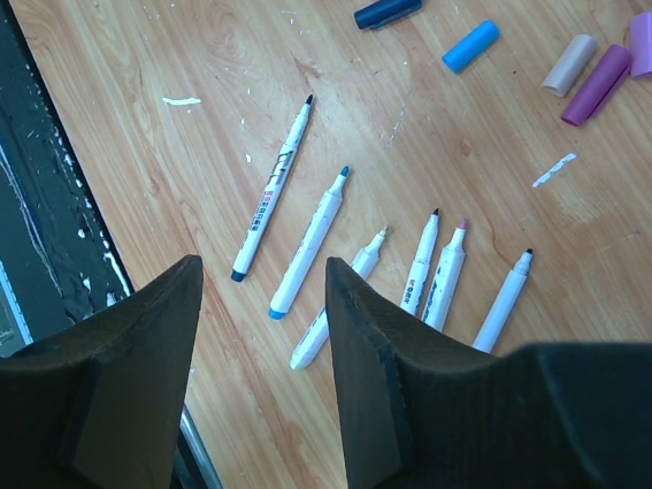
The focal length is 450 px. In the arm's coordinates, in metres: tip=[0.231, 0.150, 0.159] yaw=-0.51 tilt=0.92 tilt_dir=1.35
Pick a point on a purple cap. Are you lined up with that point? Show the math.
Purple cap: at (611, 71)
Going straight down, the gripper lands at: (353, 240)
Gap right in the picture ≈ 0.136 m
Gap up in the picture ≈ 0.090 m
Picture right, in the arm's axes = (cos(yaw), sin(yaw)) = (cos(-0.51), sin(-0.51)) = (0.873, -0.488)
Picture up, in the arm's axes = (-sin(yaw), cos(yaw)) = (0.488, 0.873)
Move = gap right × picture right + gap up × picture up = 0.136 × (0.873, -0.488) + 0.090 × (0.488, 0.873) = (0.163, 0.012) m
New position = tip + move = (0.231, 0.150) + (0.163, 0.012) = (0.394, 0.162) m
Length of the move = √(0.163² + 0.012²) = 0.163 m
Lined up (within 0.02 m)? 0.163 ≥ 0.02, so no
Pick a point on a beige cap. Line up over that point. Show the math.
Beige cap: at (580, 51)
Going straight down, the gripper lands at: (353, 240)
Gap right in the picture ≈ 0.122 m
Gap up in the picture ≈ 0.102 m
Picture right, in the arm's axes = (cos(yaw), sin(yaw)) = (cos(-0.51), sin(-0.51)) = (0.873, -0.488)
Picture up, in the arm's axes = (-sin(yaw), cos(yaw)) = (0.488, 0.873)
Move = gap right × picture right + gap up × picture up = 0.122 × (0.873, -0.488) + 0.102 × (0.488, 0.873) = (0.156, 0.030) m
New position = tip + move = (0.231, 0.150) + (0.156, 0.030) = (0.387, 0.180) m
Length of the move = √(0.156² + 0.030²) = 0.159 m
Lined up before moving (within 0.02 m)? 0.159 ≥ 0.02, so no
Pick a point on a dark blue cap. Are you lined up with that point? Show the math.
Dark blue cap: at (406, 0)
Going straight down, the gripper lands at: (353, 240)
Gap right in the picture ≈ 0.035 m
Gap up in the picture ≈ 0.143 m
Picture right, in the arm's axes = (cos(yaw), sin(yaw)) = (cos(-0.51), sin(-0.51)) = (0.873, -0.488)
Picture up, in the arm's axes = (-sin(yaw), cos(yaw)) = (0.488, 0.873)
Move = gap right × picture right + gap up × picture up = 0.035 × (0.873, -0.488) + 0.143 × (0.488, 0.873) = (0.100, 0.108) m
New position = tip + move = (0.231, 0.150) + (0.100, 0.108) = (0.331, 0.258) m
Length of the move = √(0.100² + 0.108²) = 0.147 m
Lined up (within 0.02 m)? 0.147 ≥ 0.02, so no
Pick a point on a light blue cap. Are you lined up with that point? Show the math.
Light blue cap: at (477, 40)
Going straight down, the gripper lands at: (353, 240)
Gap right in the picture ≈ 0.073 m
Gap up in the picture ≈ 0.114 m
Picture right, in the arm's axes = (cos(yaw), sin(yaw)) = (cos(-0.51), sin(-0.51)) = (0.873, -0.488)
Picture up, in the arm's axes = (-sin(yaw), cos(yaw)) = (0.488, 0.873)
Move = gap right × picture right + gap up × picture up = 0.073 × (0.873, -0.488) + 0.114 × (0.488, 0.873) = (0.119, 0.064) m
New position = tip + move = (0.231, 0.150) + (0.119, 0.064) = (0.350, 0.214) m
Length of the move = √(0.119² + 0.064²) = 0.135 m
Lined up (within 0.02 m)? 0.135 ≥ 0.02, so no
